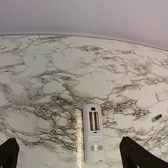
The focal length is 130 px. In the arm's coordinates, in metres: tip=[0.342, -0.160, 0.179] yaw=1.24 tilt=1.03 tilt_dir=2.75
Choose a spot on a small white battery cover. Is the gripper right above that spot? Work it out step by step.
Small white battery cover: at (161, 96)
Spot straight below the gripper: (62, 153)
Error right in the image ≈ 0.325 m
Error up in the image ≈ 0.139 m
Image right, in the arm's axes = (cos(yaw), sin(yaw)) = (cos(1.24), sin(1.24)) = (0.325, 0.946)
Image up, in the arm's axes = (-sin(yaw), cos(yaw)) = (-0.946, 0.325)
Move = error right × image right + error up × image up = 0.325 × (0.325, 0.946) + 0.139 × (-0.946, 0.325) = (-0.026, 0.353) m
New position = tip + move = (0.342, -0.160) + (-0.026, 0.353) = (0.316, 0.193) m
Distance to move = √((-0.026)² + 0.353²) = 0.354 m
Lined up (within 0.02 m)? 0.354 ≥ 0.02, so no
